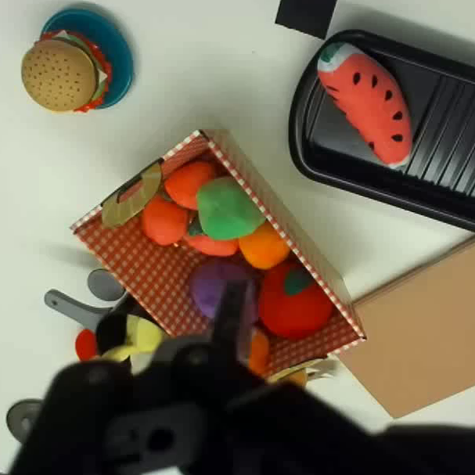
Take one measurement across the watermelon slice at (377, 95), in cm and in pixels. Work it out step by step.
Physical size ~ 5.5 cm
Endpoints: (346, 119), (396, 81)
Size in the image = sqrt((396 - 346)**2 + (119 - 81)**2) = 63 px
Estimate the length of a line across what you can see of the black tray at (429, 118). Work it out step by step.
Physical size ~ 15.1 cm
Endpoints: (401, 207), (449, 59)
Size in the image = sqrt((449 - 401)**2 + (207 - 59)**2) = 156 px
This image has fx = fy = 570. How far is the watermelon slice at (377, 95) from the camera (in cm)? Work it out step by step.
Distance = focal length * physical size / size in the image = 570 * 5.5 / 63 = 49.8 cm
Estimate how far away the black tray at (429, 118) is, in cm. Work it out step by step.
Distance = focal length * physical size / size in the image = 570 * 15.1 / 156 = 55.2 cm
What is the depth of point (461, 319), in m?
0.656
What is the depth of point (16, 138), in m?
0.635
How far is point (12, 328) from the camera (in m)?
0.777
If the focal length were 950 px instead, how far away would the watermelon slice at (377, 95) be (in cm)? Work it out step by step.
Distance = focal length * physical size / size in the image = 950 * 5.5 / 63 = 82.9 cm
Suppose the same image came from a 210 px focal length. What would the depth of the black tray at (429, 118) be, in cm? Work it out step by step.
Distance = focal length * physical size / size in the image = 210 * 15.1 / 156 = 20.3 cm
